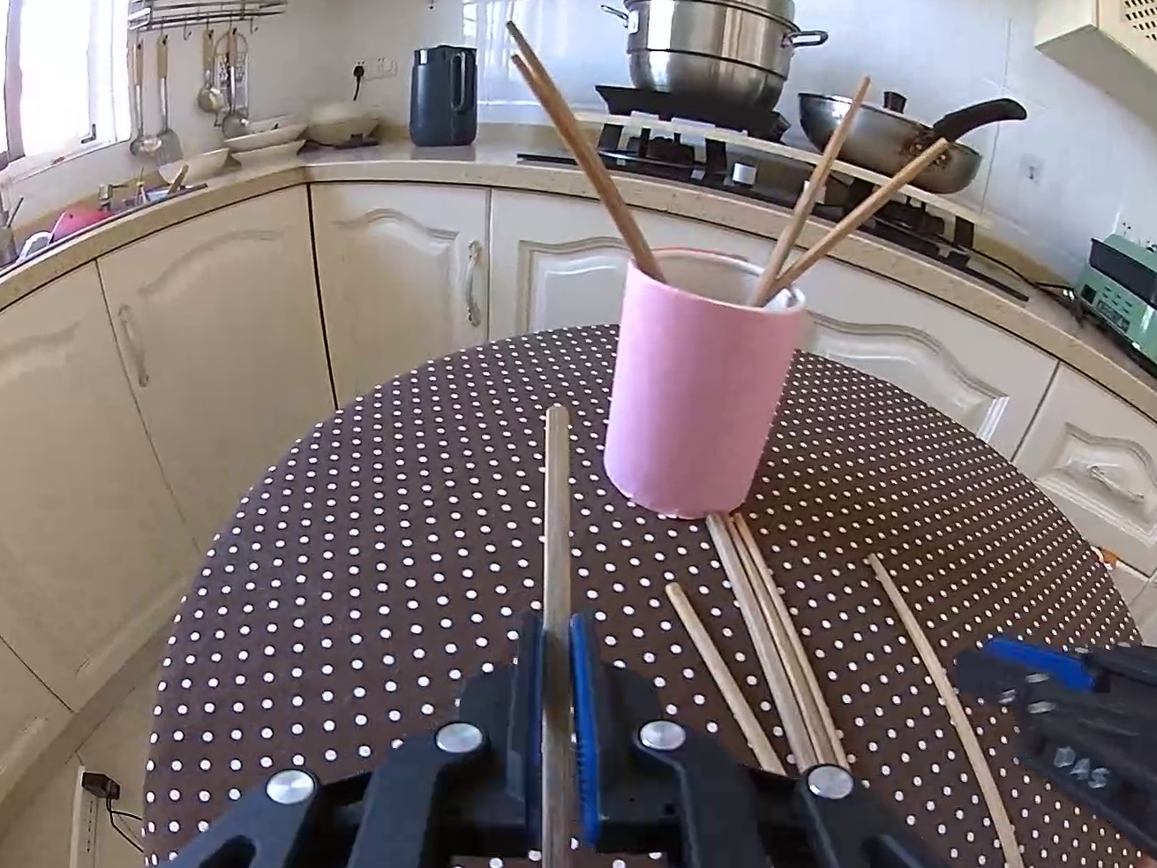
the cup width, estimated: 7.6 cm
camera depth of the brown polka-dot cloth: 21.9 cm
